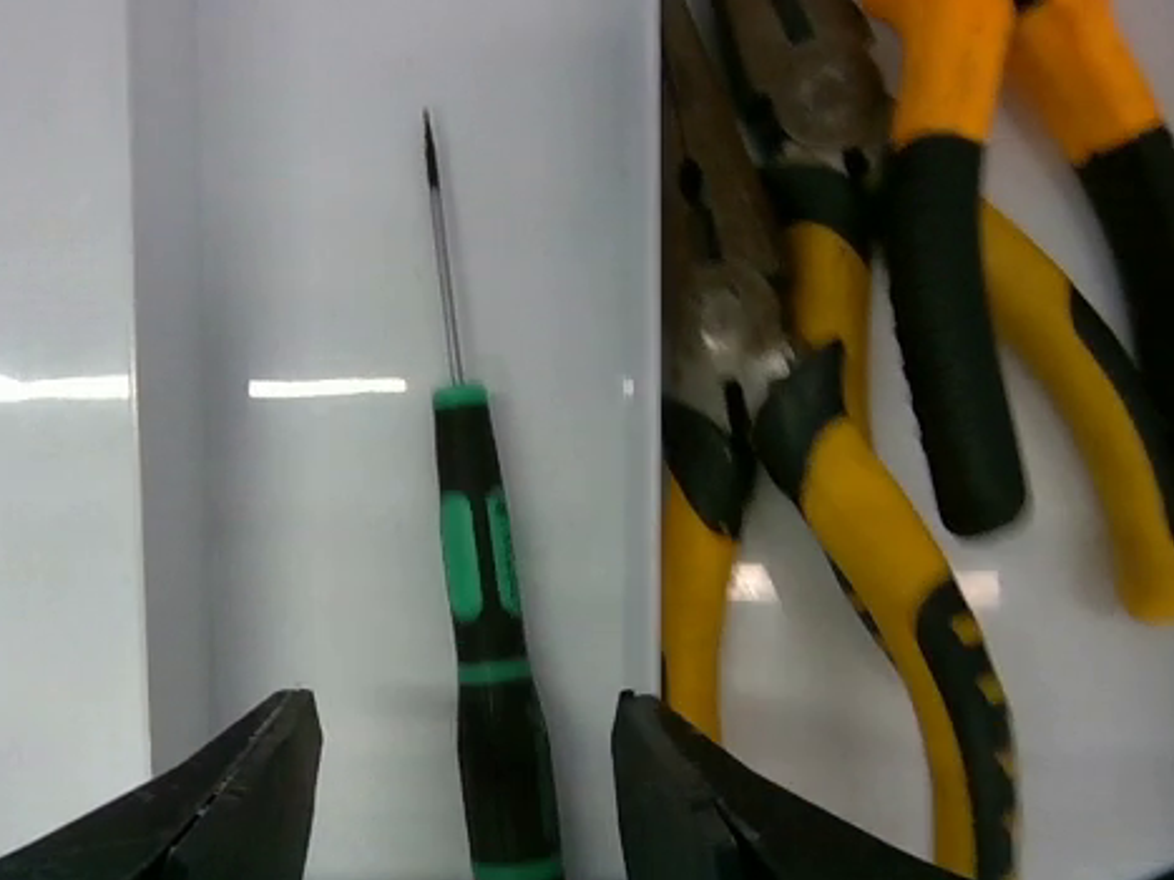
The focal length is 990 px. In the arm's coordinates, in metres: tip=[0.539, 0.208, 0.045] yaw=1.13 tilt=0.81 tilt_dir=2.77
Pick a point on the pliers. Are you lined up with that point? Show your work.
Pliers: pixel (969, 28)
Going straight down, the gripper lands at: (472, 692)
Gap right in the picture ≈ 0.077 m
Gap up in the picture ≈ 0.104 m
Picture right, in the arm's axes = (cos(yaw), sin(yaw)) = (cos(1.13), sin(1.13)) = (0.427, 0.904)
Picture up, in the arm's axes = (-sin(yaw), cos(yaw)) = (-0.904, 0.427)
Move = gap right × picture right + gap up × picture up = 0.077 × (0.427, 0.904) + 0.104 × (-0.904, 0.427) = (-0.061, 0.114) m
Goal = tip + move = (0.539, 0.208) + (-0.061, 0.114) = (0.478, 0.322) m
Length of the move = √((-0.061)² + 0.114²) = 0.129 m
Lined up (within 0.02 m)? 0.129 ≥ 0.02, so no
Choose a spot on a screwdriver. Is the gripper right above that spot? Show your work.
Screwdriver: pixel (506, 770)
Going straight down, the gripper lands at: (472, 692)
Gap right in the picture ≈ 0.006 m
Gap up in the picture ≈ -0.014 m
Picture right, in the arm's axes = (cos(yaw), sin(yaw)) = (cos(1.13), sin(1.13)) = (0.427, 0.904)
Picture up, in the arm's axes = (-sin(yaw), cos(yaw)) = (-0.904, 0.427)
Move = gap right × picture right + gap up × picture up = 0.006 × (0.427, 0.904) + (-0.014) × (-0.904, 0.427) = (0.015, -0.001) m
Goal = tip + move = (0.539, 0.208) + (0.015, -0.001) = (0.554, 0.207) m
Length of the move = √(0.015² + (-0.001)²) = 0.015 m
Lined up (within 0.02 m)? 0.015 < 0.02, so yes
